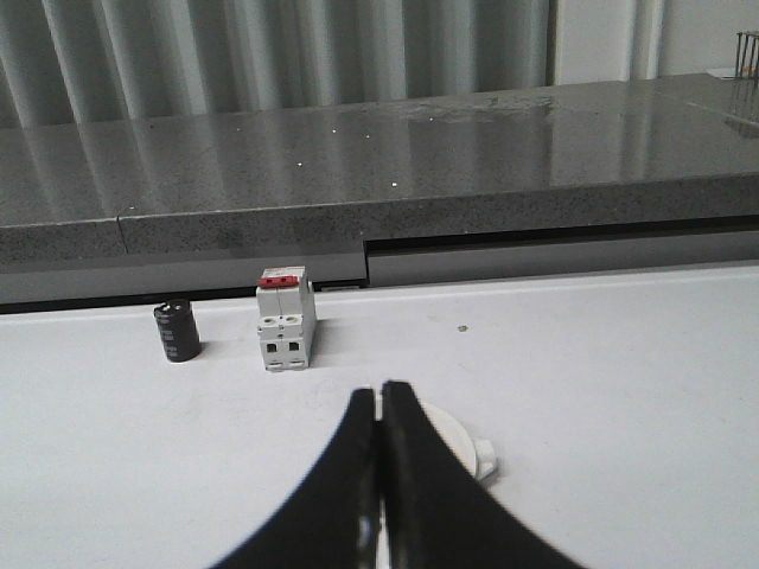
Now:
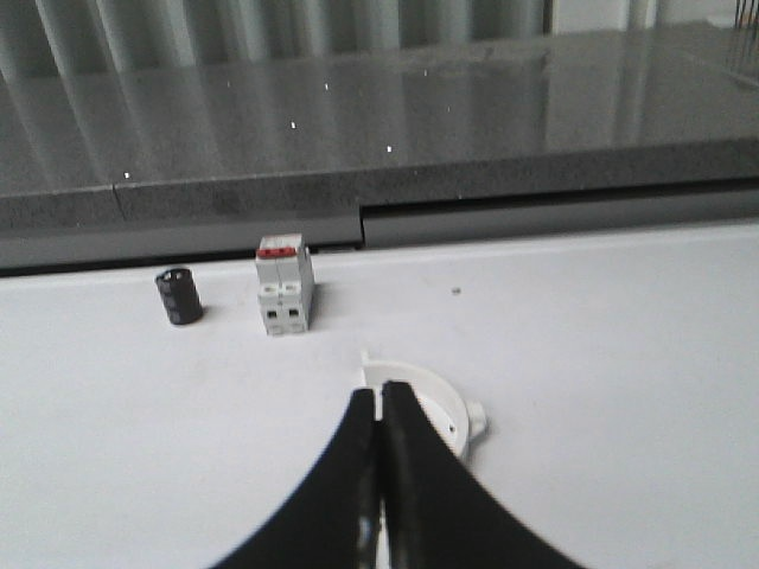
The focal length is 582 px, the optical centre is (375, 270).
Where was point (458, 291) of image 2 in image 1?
[465, 328]
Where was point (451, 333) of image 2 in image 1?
[457, 368]
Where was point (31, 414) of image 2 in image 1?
[17, 448]
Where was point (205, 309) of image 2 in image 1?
[204, 345]
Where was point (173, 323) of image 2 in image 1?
[170, 358]
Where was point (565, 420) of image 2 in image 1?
[579, 457]
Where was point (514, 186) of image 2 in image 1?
[520, 222]
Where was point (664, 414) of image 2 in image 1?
[685, 452]
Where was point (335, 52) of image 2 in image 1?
[343, 103]
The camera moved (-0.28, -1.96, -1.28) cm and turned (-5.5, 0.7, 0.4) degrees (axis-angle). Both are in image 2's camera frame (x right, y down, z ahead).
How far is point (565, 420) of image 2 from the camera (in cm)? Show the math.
In image 1: (579, 457)
Lens distortion: small
With the camera's turn undone = (579, 457) rotated by (5.5, -0.7, -0.4) degrees = (567, 395)
Shift in y = 395 - 420 = -25 px
Pixels from centre = 395 - 270 = 125 px
Depth = (focal length * move down - pixels from centre * move ahead) / shift = (582 * (-1.96) - 125 * (-1.28)) / (-25) = (-1140.72 - (-160)) / (-25) = -980.72 / (-25) = 39.2 cm
